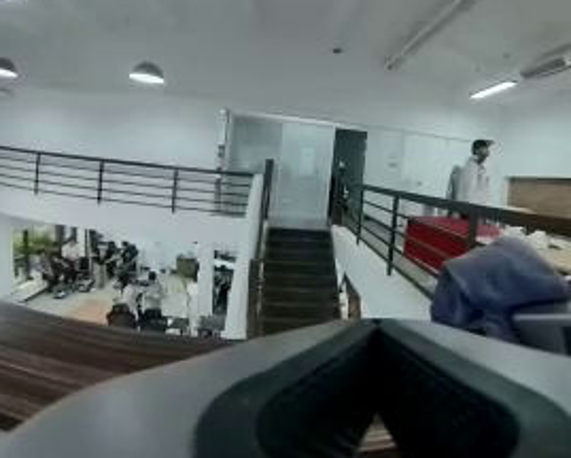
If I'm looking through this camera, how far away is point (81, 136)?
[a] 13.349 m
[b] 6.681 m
[b]

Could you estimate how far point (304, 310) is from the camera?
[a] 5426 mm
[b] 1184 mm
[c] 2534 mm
[a]

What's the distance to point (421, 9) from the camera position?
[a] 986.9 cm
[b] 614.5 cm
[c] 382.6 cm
[c]

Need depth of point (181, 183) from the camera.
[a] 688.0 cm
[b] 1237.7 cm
[a]

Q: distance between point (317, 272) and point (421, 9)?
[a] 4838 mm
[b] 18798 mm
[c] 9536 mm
[a]

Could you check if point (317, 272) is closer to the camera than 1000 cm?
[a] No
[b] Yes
[b]

